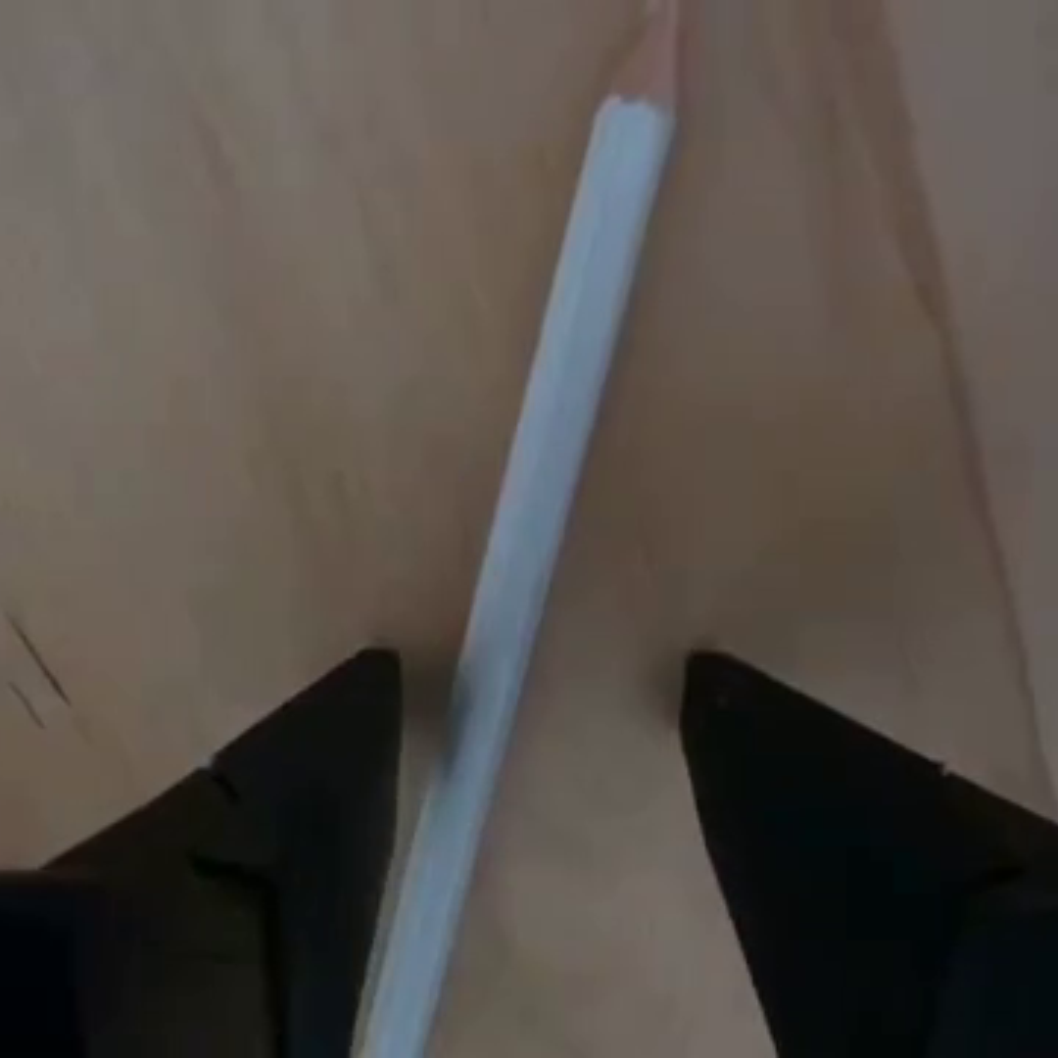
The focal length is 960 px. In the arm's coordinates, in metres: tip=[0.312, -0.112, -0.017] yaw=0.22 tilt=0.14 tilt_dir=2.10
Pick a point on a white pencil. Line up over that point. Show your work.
White pencil: at (530, 530)
Where the gripper would land: (564, 703)
Offset right in the picture ≈ -0.004 m
Offset up in the picture ≈ 0.021 m
Picture right, in the arm's axes = (cos(yaw), sin(yaw)) = (cos(0.22), sin(0.22)) = (0.976, 0.218)
Picture up, in the arm's axes = (-sin(yaw), cos(yaw)) = (-0.218, 0.976)
Move = offset right * picture right + offset up * picture up = -0.004 * (0.976, 0.218) + 0.021 * (-0.218, 0.976) = (-0.008, 0.020) m
New position = tip + move = (0.312, -0.112) + (-0.008, 0.020) = (0.304, -0.092) m
Distance to move = sqrt((-0.008)^2 + 0.020^2) = 0.022 m
Already lined up (within 0.02 m)? 0.022 >= 0.02, so no
